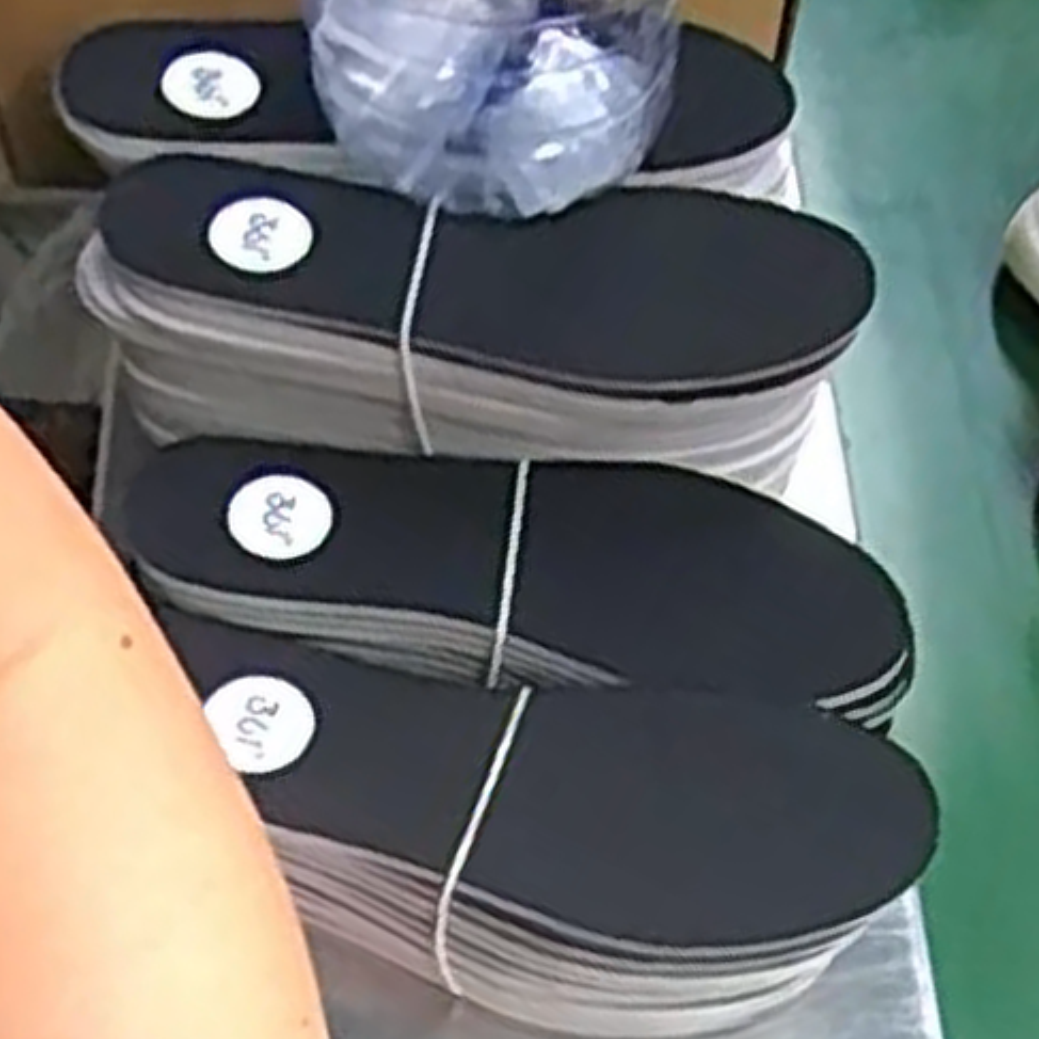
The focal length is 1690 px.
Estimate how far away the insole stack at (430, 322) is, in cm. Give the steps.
Edge pixels: (79, 282), (847, 352)
True size ≈ 22.1 cm
Size in the image = sqrt((847 - 79)^2 + (352 - 282)^2) = 771 px
Distance = focal length * true size / size in the image = 1690 * 22.1 / 771 = 48.4 cm
